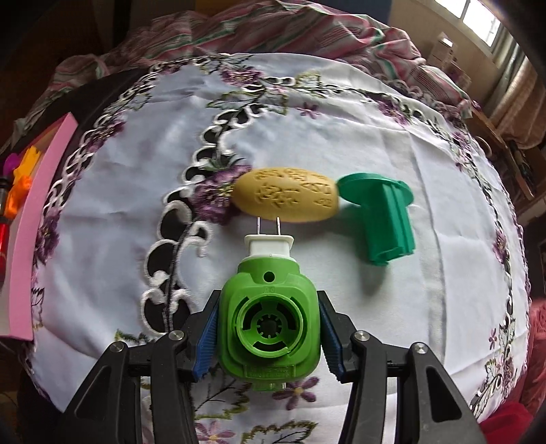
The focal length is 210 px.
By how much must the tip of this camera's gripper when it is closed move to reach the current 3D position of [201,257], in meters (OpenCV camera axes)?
(-0.045, -0.024, 0.003)

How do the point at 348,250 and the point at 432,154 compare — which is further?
the point at 432,154

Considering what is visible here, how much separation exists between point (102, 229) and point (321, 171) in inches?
7.52

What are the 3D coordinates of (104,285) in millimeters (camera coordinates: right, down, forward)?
(-118, 34, 114)

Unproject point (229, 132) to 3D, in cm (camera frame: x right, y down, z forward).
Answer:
(-3.8, -10.2, 18.1)

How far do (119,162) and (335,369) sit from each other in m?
0.230

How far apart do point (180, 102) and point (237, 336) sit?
0.253m

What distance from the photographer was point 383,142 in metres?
0.198

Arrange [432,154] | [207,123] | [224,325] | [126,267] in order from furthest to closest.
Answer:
[432,154]
[207,123]
[126,267]
[224,325]

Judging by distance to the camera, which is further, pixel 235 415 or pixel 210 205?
pixel 210 205

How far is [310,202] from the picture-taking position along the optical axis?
5.18 inches

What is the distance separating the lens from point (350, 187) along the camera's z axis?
0.139 metres

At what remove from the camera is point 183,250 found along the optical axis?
13.3cm

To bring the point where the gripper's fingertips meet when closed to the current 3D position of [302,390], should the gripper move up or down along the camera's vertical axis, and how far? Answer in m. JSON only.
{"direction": "down", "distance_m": 0.056}

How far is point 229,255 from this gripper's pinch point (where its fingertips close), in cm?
3.7

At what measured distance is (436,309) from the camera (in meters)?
0.128

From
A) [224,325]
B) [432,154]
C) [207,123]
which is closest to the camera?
[224,325]

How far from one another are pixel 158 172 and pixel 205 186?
0.161 feet

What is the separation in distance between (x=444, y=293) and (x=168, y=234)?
0.235 meters

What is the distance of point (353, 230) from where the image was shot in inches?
5.96

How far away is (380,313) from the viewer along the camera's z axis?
12.7cm

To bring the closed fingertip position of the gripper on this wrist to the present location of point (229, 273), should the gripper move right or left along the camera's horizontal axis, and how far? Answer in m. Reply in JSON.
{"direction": "left", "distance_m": 0.026}

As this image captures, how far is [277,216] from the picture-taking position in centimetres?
13.0

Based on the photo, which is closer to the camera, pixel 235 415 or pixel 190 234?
pixel 235 415

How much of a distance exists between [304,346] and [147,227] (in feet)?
0.425

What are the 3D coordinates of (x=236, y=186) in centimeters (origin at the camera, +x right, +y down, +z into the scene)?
(-2.0, -3.4, 13.4)

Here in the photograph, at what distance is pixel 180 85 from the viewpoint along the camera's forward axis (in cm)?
21.4
